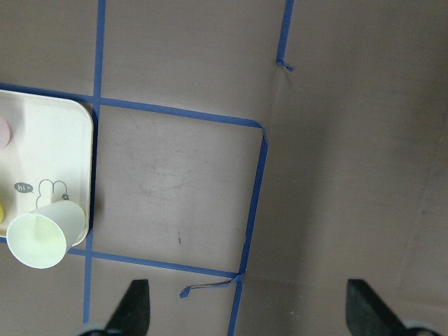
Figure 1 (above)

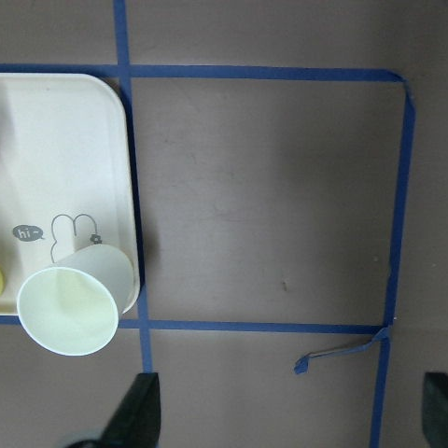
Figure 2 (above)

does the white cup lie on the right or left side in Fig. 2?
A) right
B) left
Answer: B)
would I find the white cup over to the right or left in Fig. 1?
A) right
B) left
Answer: B)
